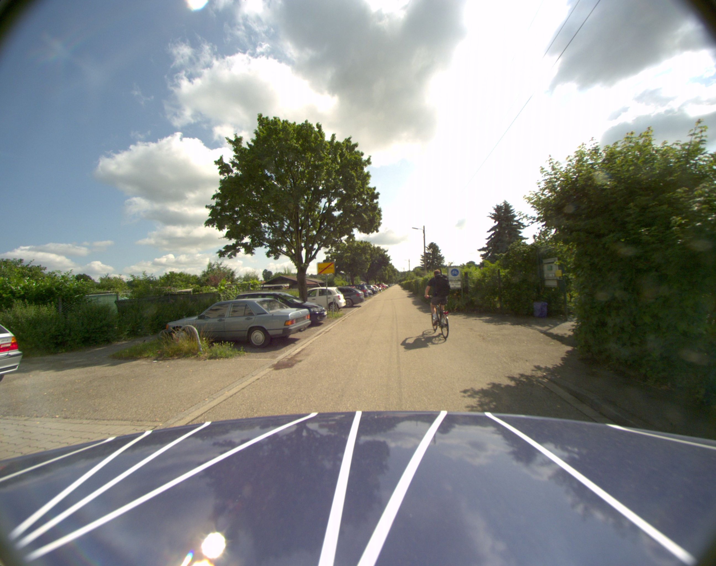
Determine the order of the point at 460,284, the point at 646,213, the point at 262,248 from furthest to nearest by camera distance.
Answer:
the point at 262,248 → the point at 460,284 → the point at 646,213

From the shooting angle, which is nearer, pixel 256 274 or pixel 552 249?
pixel 552 249

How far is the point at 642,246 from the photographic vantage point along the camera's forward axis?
287cm

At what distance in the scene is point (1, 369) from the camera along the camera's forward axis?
426cm

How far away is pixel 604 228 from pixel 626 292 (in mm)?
928

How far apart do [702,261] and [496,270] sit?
28.5 feet

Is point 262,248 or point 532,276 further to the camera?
point 262,248

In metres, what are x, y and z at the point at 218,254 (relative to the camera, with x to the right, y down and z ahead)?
(-7.25, -1.63, 12.97)

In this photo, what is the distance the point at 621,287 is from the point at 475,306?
26.1ft

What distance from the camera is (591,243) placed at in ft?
11.7

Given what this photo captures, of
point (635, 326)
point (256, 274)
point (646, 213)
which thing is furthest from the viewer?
point (256, 274)

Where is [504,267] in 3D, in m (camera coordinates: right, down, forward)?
(5.54, -0.71, 9.60)

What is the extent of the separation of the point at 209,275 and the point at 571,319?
3007 centimetres

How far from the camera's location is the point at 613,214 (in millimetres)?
3568

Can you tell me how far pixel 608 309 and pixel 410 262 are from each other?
6144 centimetres

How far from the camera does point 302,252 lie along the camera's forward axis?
1359 cm

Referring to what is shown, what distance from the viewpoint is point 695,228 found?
240 cm

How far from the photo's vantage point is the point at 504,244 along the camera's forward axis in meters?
36.2

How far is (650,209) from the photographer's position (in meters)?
3.13

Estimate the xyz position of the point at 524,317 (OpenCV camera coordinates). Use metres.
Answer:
(6.20, 1.20, 9.46)

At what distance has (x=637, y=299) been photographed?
11.1ft

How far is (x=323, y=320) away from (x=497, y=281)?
749 cm

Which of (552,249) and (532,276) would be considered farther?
(532,276)
